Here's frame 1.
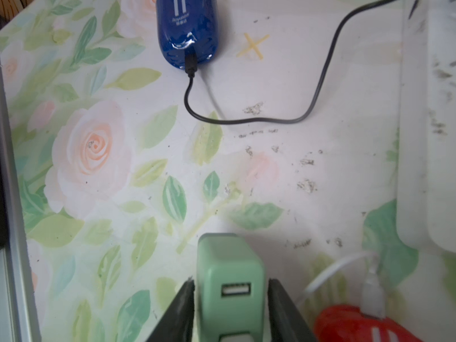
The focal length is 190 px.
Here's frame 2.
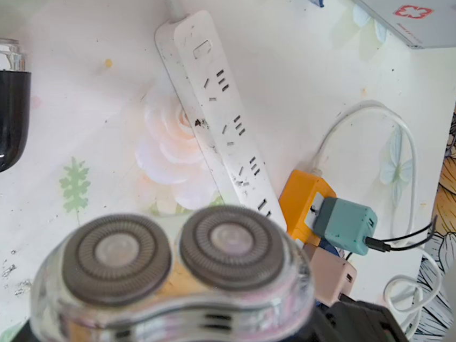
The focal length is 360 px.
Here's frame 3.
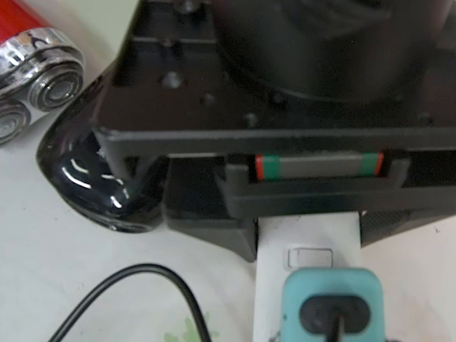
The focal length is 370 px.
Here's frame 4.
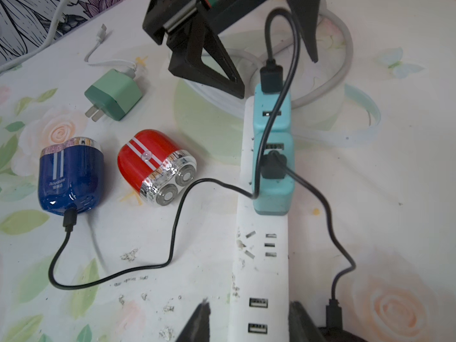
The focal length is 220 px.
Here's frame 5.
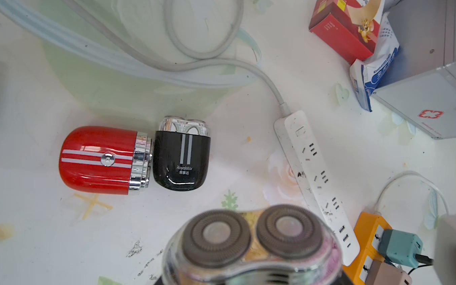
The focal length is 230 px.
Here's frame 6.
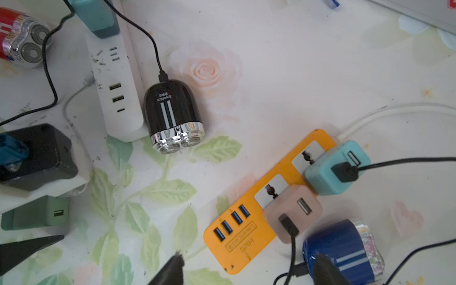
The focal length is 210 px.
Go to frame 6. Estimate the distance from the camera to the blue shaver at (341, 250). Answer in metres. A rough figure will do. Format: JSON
{"estimate_m": 0.18}
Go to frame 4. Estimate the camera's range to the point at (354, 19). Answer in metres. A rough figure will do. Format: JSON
{"estimate_m": 0.28}
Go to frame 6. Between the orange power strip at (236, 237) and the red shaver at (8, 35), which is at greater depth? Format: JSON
{"estimate": "red shaver"}
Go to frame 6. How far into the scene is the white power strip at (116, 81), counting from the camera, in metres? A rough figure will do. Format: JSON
{"estimate_m": 0.24}
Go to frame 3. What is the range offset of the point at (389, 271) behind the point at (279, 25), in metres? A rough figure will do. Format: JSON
{"estimate_m": 0.11}
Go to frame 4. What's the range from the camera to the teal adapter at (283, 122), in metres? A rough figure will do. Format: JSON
{"estimate_m": 0.14}
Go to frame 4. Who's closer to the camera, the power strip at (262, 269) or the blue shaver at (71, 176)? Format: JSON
{"estimate": "power strip"}
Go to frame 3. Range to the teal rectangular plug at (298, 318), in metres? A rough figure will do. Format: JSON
{"estimate_m": 0.09}
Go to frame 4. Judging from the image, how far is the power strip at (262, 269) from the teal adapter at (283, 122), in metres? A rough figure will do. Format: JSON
{"estimate_m": 0.09}
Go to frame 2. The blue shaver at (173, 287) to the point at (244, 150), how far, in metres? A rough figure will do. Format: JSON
{"estimate_m": 0.25}
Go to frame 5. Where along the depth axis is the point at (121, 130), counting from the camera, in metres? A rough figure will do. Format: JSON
{"estimate_m": 0.23}
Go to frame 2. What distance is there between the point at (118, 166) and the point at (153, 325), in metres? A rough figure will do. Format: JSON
{"estimate_m": 0.21}
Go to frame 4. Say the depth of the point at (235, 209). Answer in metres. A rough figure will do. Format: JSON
{"estimate_m": 0.20}
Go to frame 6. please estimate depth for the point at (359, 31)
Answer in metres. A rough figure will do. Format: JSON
{"estimate_m": 0.25}
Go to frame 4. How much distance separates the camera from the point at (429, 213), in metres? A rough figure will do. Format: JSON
{"estimate_m": 0.16}
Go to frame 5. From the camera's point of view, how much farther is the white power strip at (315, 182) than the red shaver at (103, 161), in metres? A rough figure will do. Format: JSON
{"estimate_m": 0.09}
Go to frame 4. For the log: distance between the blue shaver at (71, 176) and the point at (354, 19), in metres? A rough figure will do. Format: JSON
{"estimate_m": 0.36}
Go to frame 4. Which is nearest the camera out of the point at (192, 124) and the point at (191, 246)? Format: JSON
{"estimate": "point at (191, 246)"}
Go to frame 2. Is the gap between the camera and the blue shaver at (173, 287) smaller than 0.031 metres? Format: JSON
{"estimate": false}
